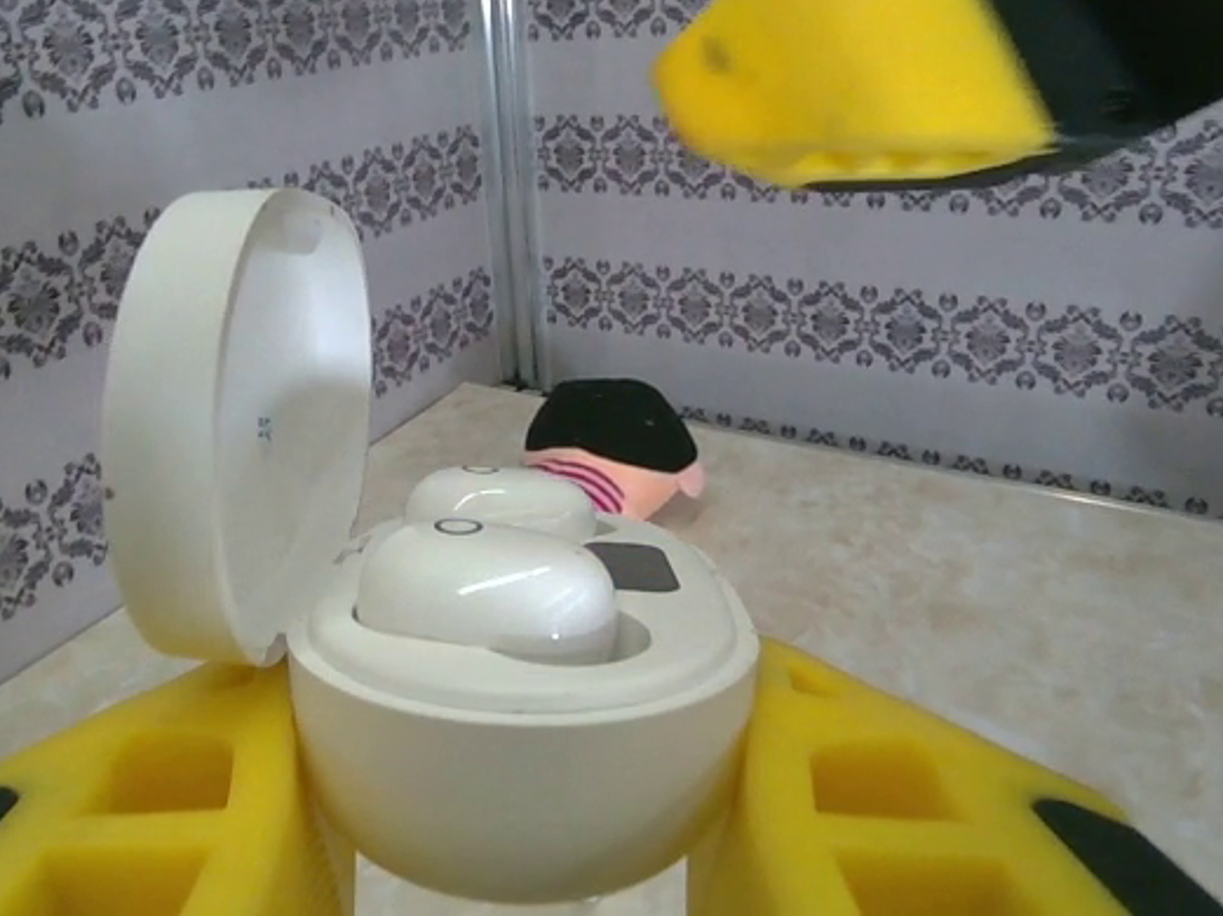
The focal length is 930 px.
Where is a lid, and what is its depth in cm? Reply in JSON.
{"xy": [249, 553], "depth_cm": 7.2}
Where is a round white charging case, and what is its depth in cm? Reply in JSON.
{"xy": [494, 776], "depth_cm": 6.1}
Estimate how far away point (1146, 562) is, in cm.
55.2
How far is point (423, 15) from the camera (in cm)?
76.2
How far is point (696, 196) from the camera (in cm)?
79.1
